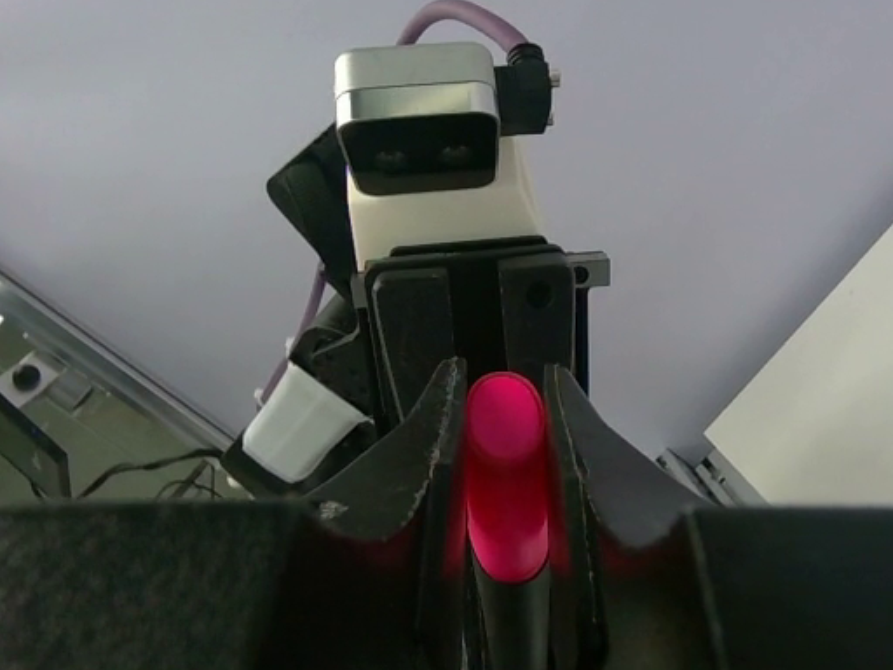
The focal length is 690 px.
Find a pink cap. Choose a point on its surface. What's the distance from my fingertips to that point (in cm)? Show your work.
Where the fingertips would meet: pixel (508, 384), depth ≈ 14.9 cm
Pink cap: pixel (506, 449), depth ≈ 11.9 cm
Forward = object depth − fingertip depth = 11.9 − 14.9 = -3.0 cm
Right of the fingertips ≈ 0.0 cm
Down from the fingertips ≈ 0.7 cm
Straight-line distance = √(forward² + right² + down²) = √((-3.0)² + 0.0² + 0.7²) = 3.1 cm
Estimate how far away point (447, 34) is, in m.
0.678
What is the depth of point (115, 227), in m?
0.700
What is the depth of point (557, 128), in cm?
70.1
